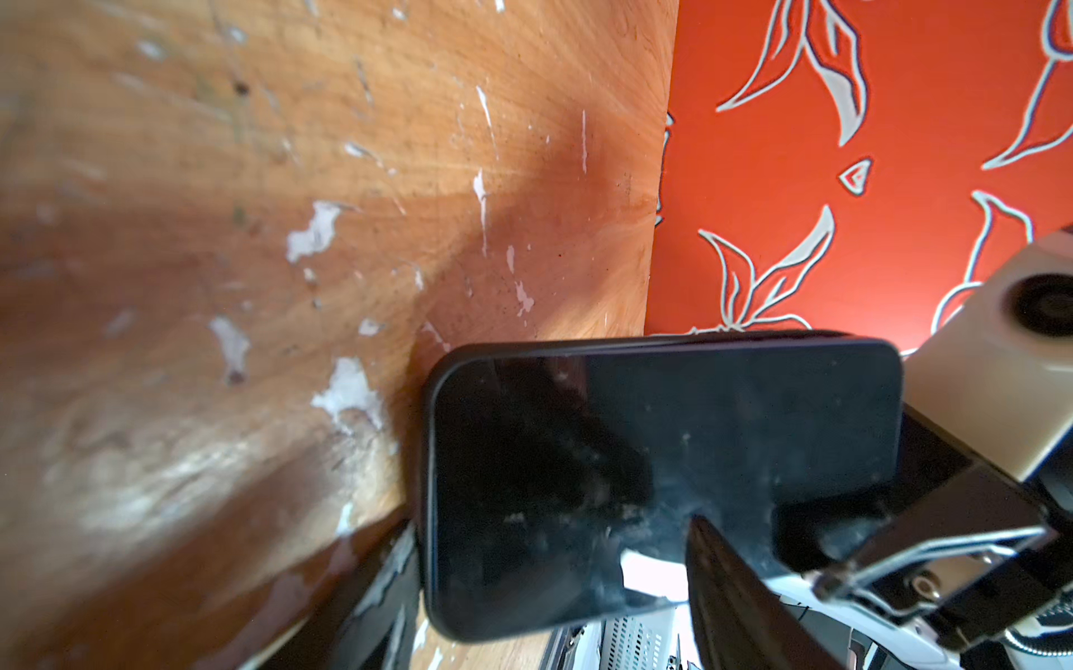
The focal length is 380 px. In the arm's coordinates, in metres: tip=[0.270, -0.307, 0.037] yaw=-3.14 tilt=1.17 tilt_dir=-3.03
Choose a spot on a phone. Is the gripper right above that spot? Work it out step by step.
Phone: at (639, 453)
Going straight down, the gripper lands at: (527, 534)
Offset right in the image ≈ 0.021 m
Offset up in the image ≈ 0.016 m
Image right, in the arm's axes = (cos(yaw), sin(yaw)) = (cos(-3.14), sin(-3.14)) = (-1.000, -0.002)
Image up, in the arm's axes = (-sin(yaw), cos(yaw)) = (0.002, -1.000)
Move = offset right · image right + offset up · image up = 0.021 · (-1.000, -0.002) + 0.016 · (0.002, -1.000) = (-0.021, -0.016) m
Goal = tip + move = (0.270, -0.307) + (-0.021, -0.016) = (0.249, -0.323) m
Length of the move = √((-0.021)² + (-0.016)²) = 0.026 m
Lined up (within 0.02 m)? 0.026 ≥ 0.02, so no
